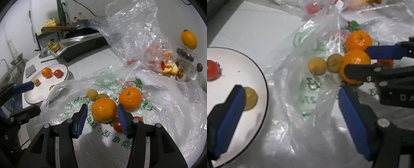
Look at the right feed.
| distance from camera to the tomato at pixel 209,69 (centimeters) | 19 |
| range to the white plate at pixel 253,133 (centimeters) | 15 |
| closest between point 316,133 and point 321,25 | point 316,133 |
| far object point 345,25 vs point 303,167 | point 345,25 |
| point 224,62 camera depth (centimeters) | 22 |
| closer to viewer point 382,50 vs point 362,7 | point 382,50 |
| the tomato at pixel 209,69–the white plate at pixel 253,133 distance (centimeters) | 11 |
